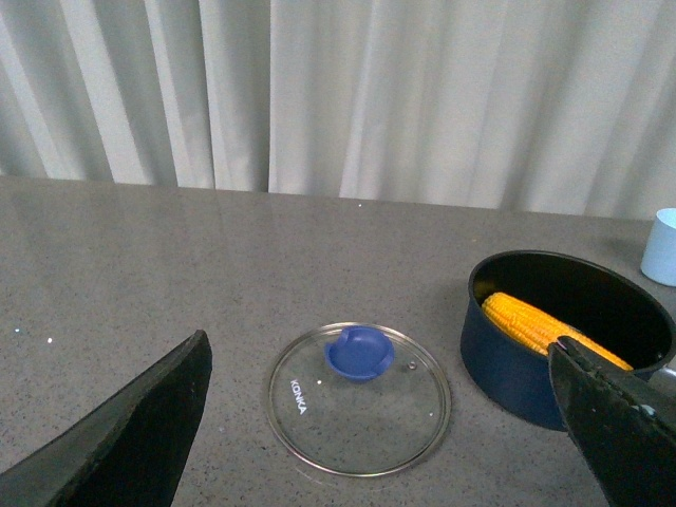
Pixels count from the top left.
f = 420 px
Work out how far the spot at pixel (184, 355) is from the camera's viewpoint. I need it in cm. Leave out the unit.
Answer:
8.7
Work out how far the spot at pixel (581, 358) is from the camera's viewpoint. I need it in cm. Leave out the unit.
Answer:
8.8
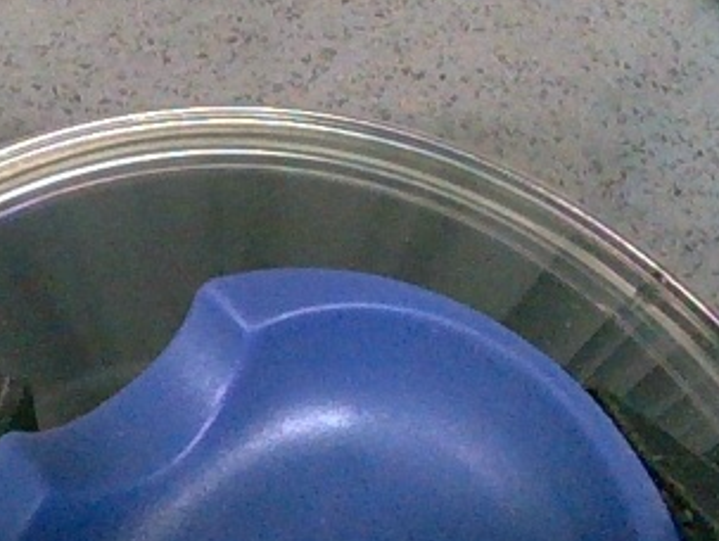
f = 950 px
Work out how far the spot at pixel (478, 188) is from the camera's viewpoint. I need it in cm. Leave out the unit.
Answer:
15.9
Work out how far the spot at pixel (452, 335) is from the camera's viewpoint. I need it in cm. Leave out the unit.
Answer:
8.6
